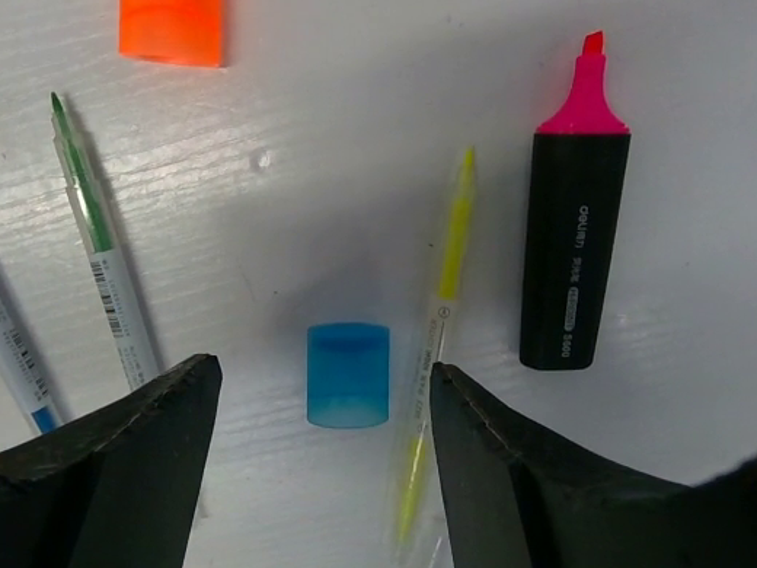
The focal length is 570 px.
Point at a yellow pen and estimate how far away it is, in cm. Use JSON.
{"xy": [446, 340], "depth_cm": 18.7}
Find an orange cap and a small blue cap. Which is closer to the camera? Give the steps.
Orange cap: pixel (172, 8), depth ≈ 15.3 cm
Small blue cap: pixel (350, 375), depth ≈ 18.0 cm
Compare the depths: 15.3 < 18.0
Answer: orange cap
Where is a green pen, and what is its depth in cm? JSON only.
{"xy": [96, 238], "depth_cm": 17.1}
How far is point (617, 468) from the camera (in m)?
0.082
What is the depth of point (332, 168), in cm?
17.2
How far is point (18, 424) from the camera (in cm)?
19.0
